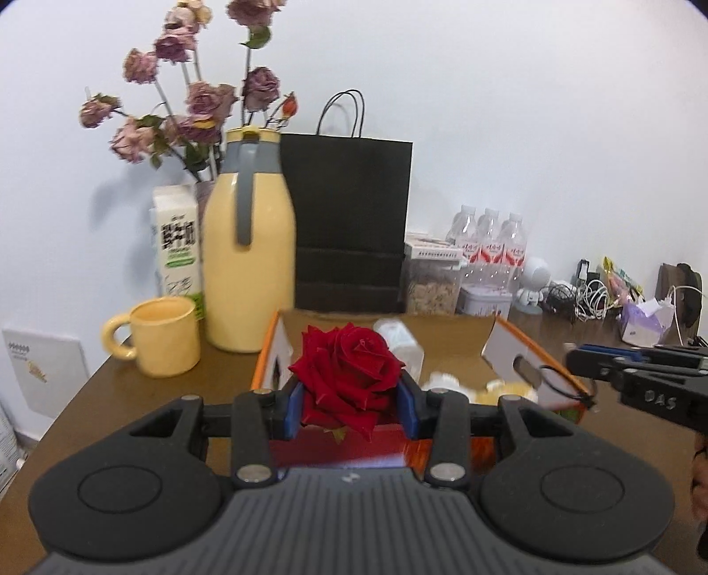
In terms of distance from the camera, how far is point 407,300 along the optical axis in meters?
0.614

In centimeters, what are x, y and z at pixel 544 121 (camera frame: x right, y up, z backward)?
(47.5, 43.0, -63.2)

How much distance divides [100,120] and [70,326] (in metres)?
0.584

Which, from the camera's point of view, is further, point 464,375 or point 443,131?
point 443,131

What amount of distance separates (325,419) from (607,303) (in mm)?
903

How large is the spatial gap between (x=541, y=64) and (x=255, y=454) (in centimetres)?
94.6

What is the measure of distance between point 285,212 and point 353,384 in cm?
35.2

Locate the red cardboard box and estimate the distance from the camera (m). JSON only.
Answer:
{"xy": [505, 350], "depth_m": 0.431}

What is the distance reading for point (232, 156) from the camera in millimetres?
389

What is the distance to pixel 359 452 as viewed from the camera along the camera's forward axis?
235 mm

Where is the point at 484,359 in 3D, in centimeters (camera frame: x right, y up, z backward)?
(20.4, -9.8, -47.7)

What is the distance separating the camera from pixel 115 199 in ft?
1.922

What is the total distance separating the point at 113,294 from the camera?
0.652 metres

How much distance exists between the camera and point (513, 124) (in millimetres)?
631

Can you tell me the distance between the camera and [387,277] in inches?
23.21

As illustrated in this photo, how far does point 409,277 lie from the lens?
0.594 meters

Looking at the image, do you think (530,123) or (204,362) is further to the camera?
(530,123)

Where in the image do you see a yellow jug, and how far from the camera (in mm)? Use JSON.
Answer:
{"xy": [250, 270], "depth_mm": 416}
